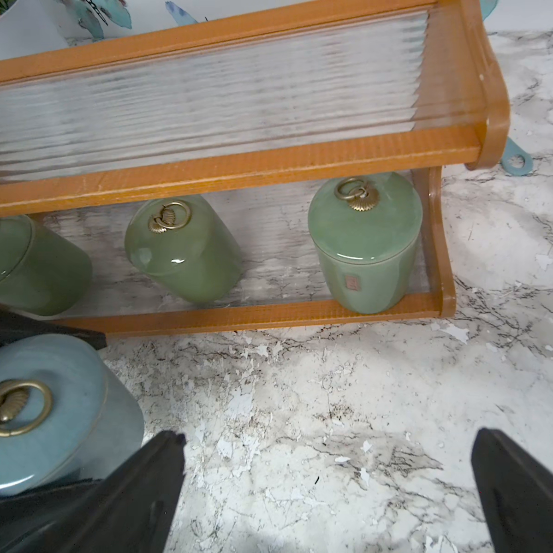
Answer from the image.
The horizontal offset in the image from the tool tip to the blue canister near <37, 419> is 13.7 cm left.
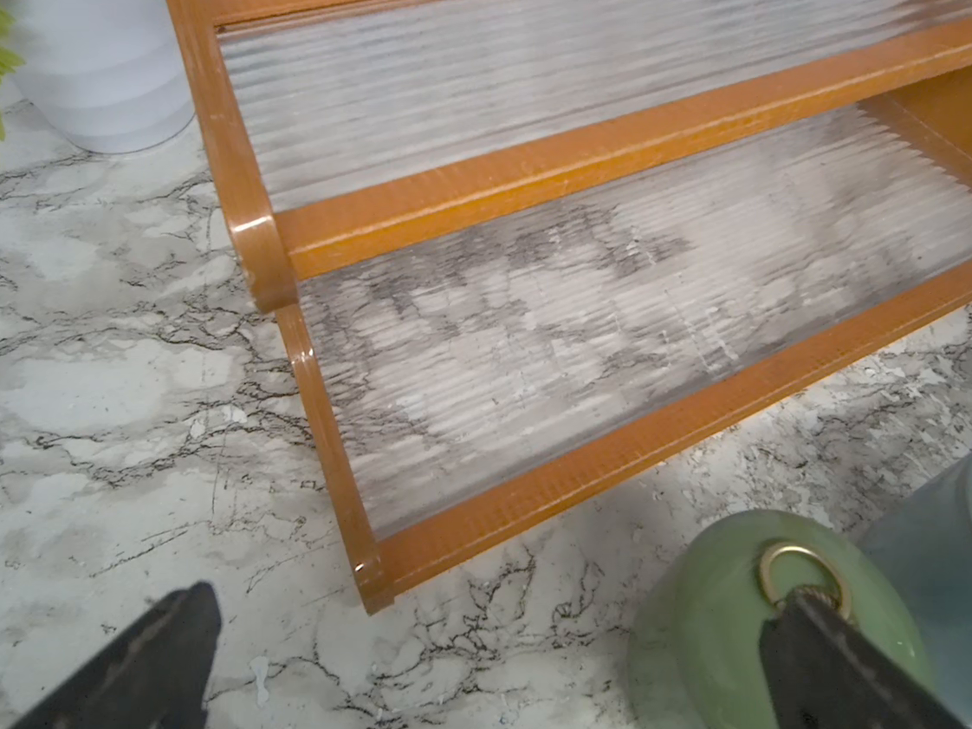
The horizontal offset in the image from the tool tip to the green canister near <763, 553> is 8.5 cm right.
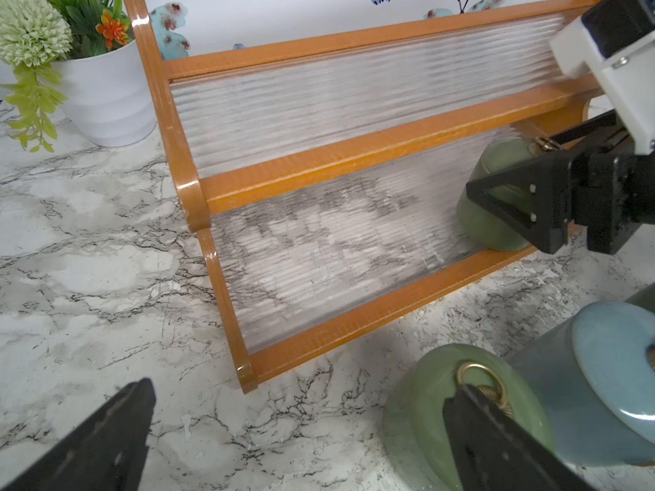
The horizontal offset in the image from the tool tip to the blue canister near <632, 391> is 17.9 cm right.
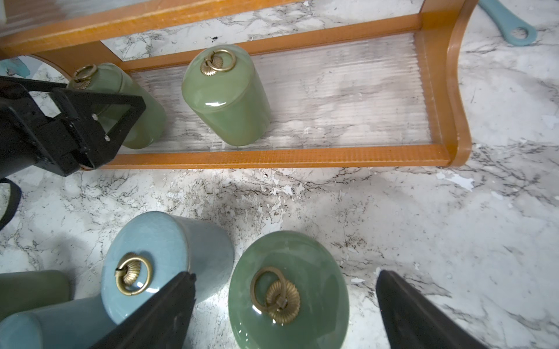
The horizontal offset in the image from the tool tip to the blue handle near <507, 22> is 27.2 cm right.
